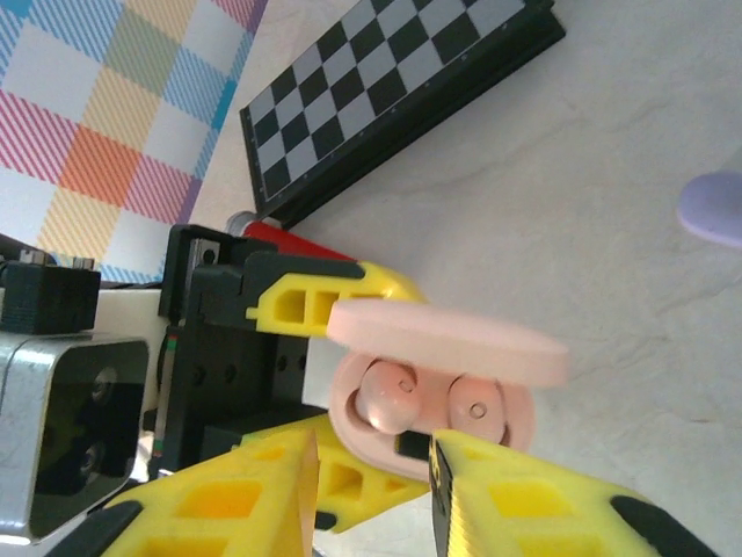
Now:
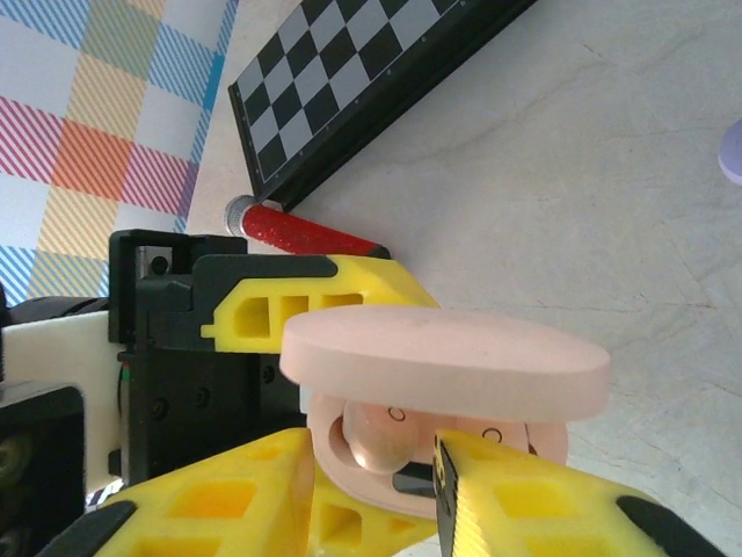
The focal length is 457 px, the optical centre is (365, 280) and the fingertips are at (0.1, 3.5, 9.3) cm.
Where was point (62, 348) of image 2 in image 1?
[123, 315]
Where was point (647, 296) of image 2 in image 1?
[612, 327]
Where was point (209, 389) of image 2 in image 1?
[235, 368]
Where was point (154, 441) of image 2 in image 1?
[191, 402]
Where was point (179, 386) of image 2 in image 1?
[215, 360]
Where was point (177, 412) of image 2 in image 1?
[210, 382]
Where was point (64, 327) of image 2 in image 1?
[127, 298]
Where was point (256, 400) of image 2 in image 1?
[269, 385]
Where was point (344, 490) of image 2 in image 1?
[352, 452]
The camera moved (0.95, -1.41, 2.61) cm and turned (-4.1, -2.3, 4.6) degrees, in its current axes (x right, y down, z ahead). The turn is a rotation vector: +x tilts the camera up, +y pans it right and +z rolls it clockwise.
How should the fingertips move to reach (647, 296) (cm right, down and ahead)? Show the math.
Match in image 1: (612, 327)
Lens distortion: small
With the camera's turn undone = (612, 327) rotated by (4.1, 2.3, -4.6) degrees = (637, 274)
Parallax in y = 274 - 296 = -22 px
Pixels from centre = 274 - 280 = -6 px
Depth = (focal length · move down - pixels from centre · move ahead) / parallax = (457 · (-1.41) - (-6) · 2.61) / (-22) = (-644.37 - (-15.66)) / (-22) = -628.71 / (-22) = 28.6 cm
Right of the camera ≈ 17.9 cm
Down from the camera ≈ 1.0 cm
Offset = (right, down, depth) - fingertips = (17.9, 1.0, 28.6) - (0.1, 3.5, 9.3) = (17.8, -2.5, 19.3) cm
If I closed now, would that point be between the fingertips? no
